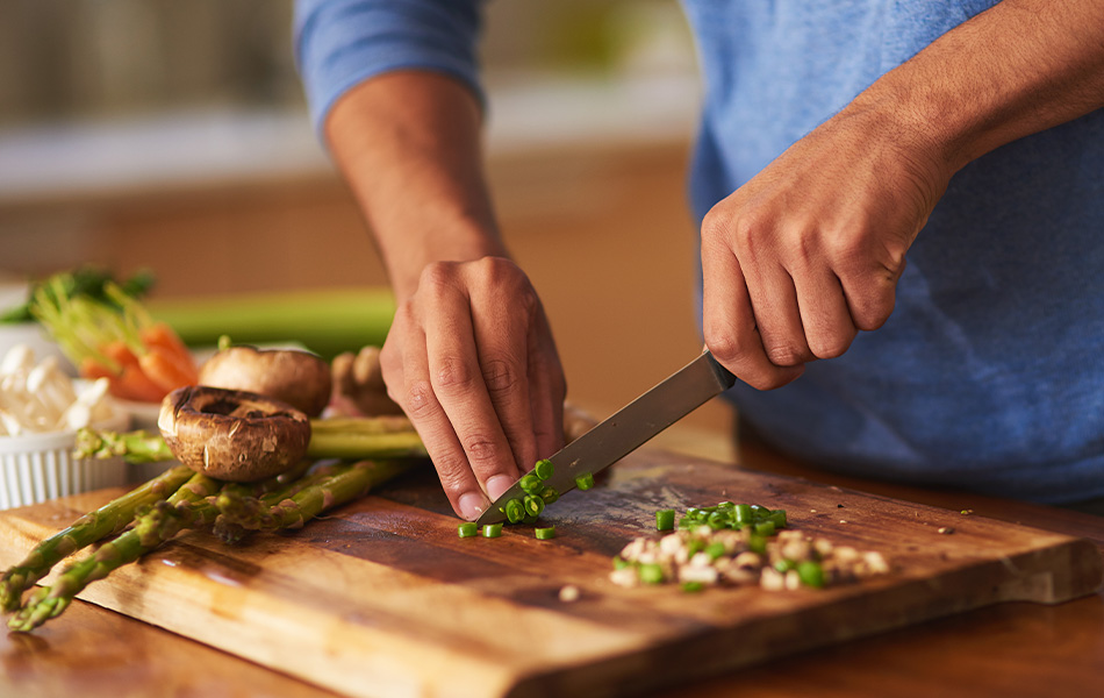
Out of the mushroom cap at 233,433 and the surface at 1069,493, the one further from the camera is the surface at 1069,493.
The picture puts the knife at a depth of 67.9 cm.
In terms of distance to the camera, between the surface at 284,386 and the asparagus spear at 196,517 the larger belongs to the surface at 284,386.
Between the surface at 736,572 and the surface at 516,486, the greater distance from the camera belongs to the surface at 516,486.
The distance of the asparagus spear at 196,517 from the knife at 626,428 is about 17.6 cm.
